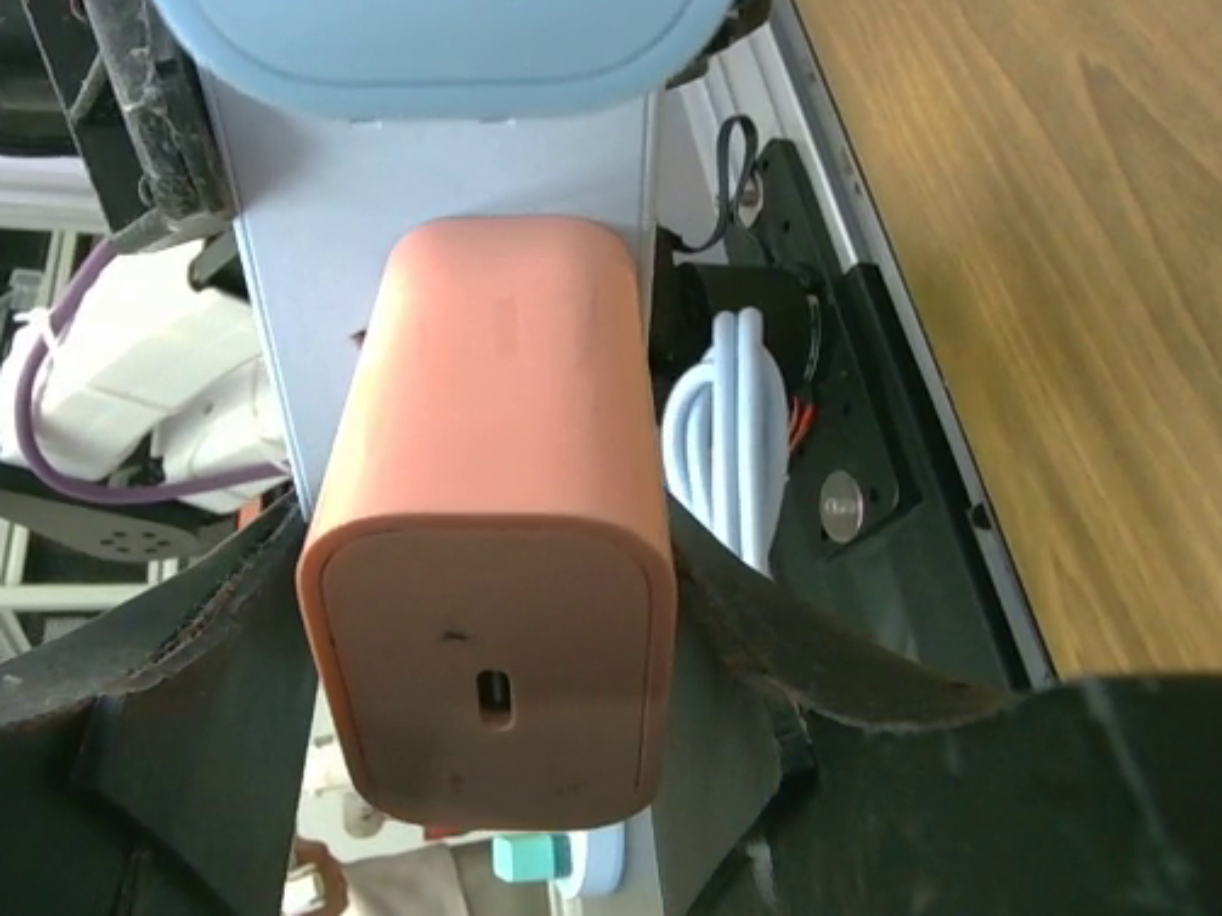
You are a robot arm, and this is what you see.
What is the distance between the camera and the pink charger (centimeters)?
around 8.9 centimeters
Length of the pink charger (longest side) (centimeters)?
around 7.3 centimeters
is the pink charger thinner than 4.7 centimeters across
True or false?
true
